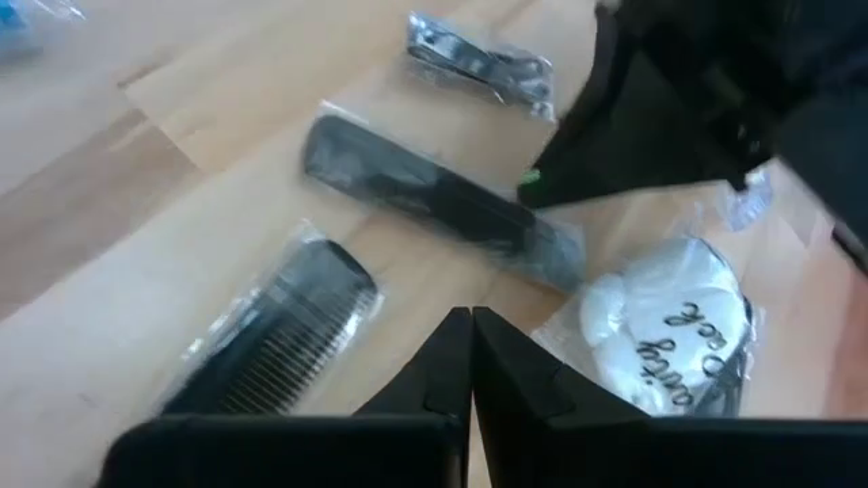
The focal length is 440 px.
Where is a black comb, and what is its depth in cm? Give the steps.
Pixel: (300, 320)
Opposite edges: (237, 317), (312, 380)
Size in the image = √((312 - 237)² + (380 - 317)²) = 98 px
Real size ≈ 3.1 cm
Distance = focal length × real size / size in the image = 440 × 3.1 / 98 = 13.9 cm
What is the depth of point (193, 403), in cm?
12.5
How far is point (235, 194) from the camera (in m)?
0.145
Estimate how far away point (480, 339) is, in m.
0.086
